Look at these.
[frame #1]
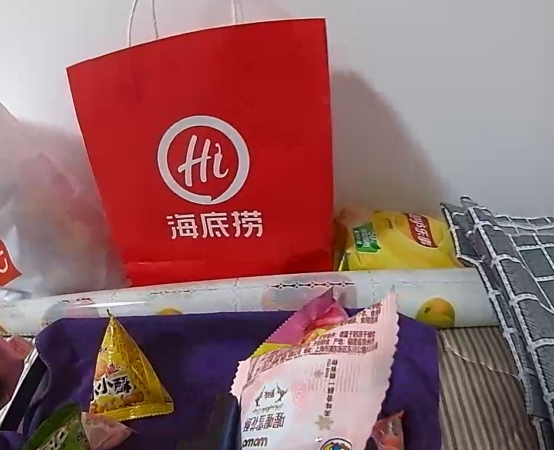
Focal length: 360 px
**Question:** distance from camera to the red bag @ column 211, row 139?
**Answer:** 11.9in

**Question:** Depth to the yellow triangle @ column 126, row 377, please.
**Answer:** 9.6in

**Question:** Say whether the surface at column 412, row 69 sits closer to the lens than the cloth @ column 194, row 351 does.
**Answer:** No

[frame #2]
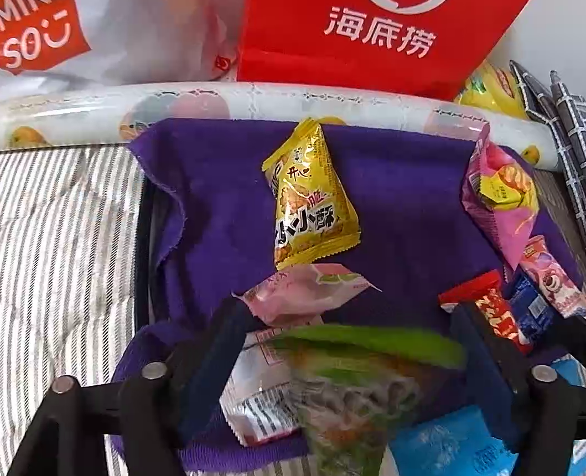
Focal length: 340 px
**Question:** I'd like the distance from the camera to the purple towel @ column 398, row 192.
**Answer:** 10.5in

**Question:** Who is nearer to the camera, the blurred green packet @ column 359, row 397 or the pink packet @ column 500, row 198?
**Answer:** The blurred green packet

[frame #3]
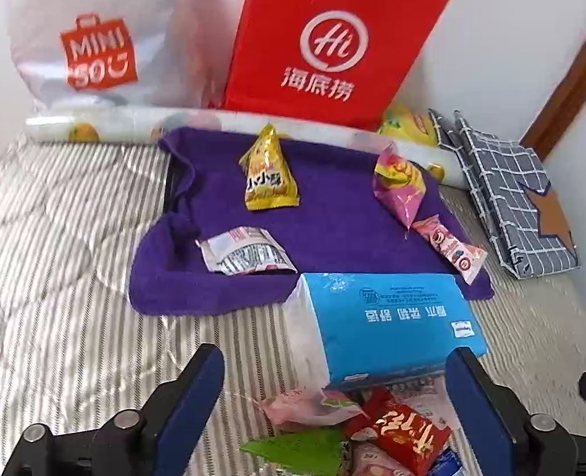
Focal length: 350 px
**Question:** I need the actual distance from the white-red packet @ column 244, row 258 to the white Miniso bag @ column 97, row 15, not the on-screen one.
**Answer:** 12.0in

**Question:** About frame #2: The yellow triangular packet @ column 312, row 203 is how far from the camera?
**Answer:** 7.8in

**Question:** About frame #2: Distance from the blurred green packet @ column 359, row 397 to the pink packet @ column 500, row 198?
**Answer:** 6.8in

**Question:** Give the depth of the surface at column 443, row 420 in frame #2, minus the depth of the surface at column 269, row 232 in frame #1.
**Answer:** -7.9in

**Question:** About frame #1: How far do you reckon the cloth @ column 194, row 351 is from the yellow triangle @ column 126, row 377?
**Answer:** 3.0in

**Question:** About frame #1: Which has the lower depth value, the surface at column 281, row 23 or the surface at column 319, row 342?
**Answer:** The surface at column 319, row 342

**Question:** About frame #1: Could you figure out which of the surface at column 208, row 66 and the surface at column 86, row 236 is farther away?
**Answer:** The surface at column 86, row 236

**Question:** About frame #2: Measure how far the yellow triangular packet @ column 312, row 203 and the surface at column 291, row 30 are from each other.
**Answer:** 6.0in

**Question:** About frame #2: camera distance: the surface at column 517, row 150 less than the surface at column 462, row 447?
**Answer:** No

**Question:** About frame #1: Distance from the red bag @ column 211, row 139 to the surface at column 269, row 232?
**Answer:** 4.0in

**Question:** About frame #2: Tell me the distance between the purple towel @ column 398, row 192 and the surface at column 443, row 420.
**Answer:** 7.2in

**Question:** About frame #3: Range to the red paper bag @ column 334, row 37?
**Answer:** 15.0in

